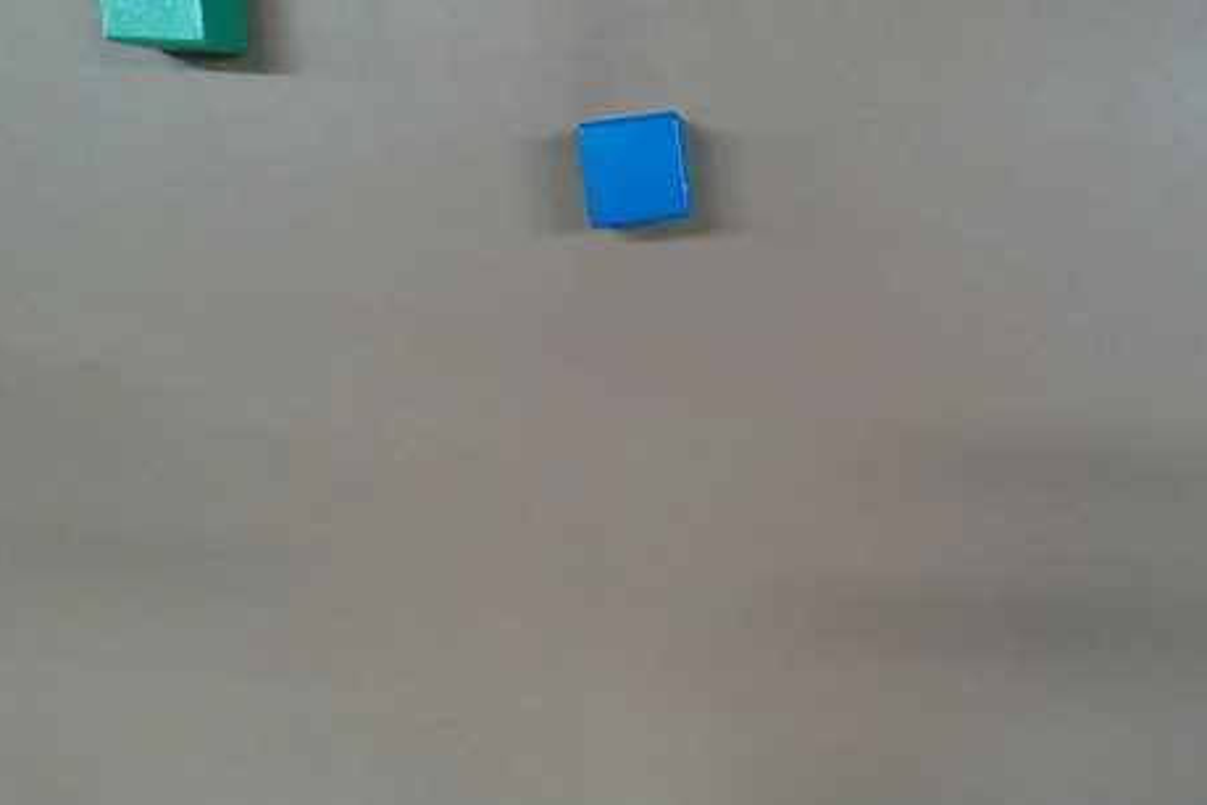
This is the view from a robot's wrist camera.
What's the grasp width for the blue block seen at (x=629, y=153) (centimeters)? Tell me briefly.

To grasp the blue block seen at (x=629, y=153), the gripper must open about 5 cm.

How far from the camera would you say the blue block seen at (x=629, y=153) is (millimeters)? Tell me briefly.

The distance from the camera to the blue block seen at (x=629, y=153) is 492 mm.

